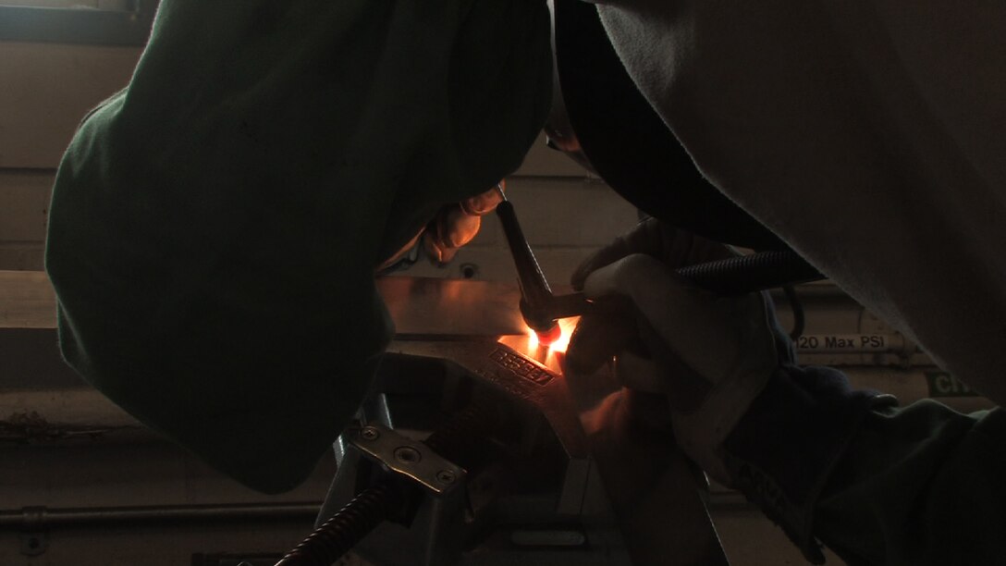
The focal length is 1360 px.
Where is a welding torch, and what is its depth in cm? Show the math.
Position in the image: (698, 274)
Opposite edges: (521, 280), (819, 274)
Apparent span = √((819 - 521)² + (280 - 274)²) = 298 px
Actual span ≈ 24.5 cm
Depth = focal length · actual span / apparent span = 1360 · 24.5 / 298 = 111.8 cm
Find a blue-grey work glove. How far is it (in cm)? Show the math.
Position in the image: (677, 336)
Opposite edges: (610, 245), (729, 483)
Apparent span = √((729 - 610)² + (483 - 245)²) = 266 px
Actual span ≈ 20.8 cm
Depth = focal length · actual span / apparent span = 1360 · 20.8 / 266 = 106.3 cm
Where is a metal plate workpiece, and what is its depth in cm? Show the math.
Position in the image: (450, 306)
Opposite edges: (385, 301), (519, 313)
Apparent span = √((519 - 385)² + (313 - 301)²) = 135 px
Actual span ≈ 11.5 cm
Depth = focal length · actual span / apparent span = 1360 · 11.5 / 135 = 115.9 cm
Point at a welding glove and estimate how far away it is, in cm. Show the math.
Position in the image: (715, 380)
Opposite edges: (584, 262), (826, 486)
Apparent span = √((826 - 584)² + (486 - 262)²) = 330 px
Actual span ≈ 25.2 cm
Depth = focal length · actual span / apparent span = 1360 · 25.2 / 330 = 103.9 cm
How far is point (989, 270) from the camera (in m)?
0.73
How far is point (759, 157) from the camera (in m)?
0.75
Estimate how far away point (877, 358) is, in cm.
154.9
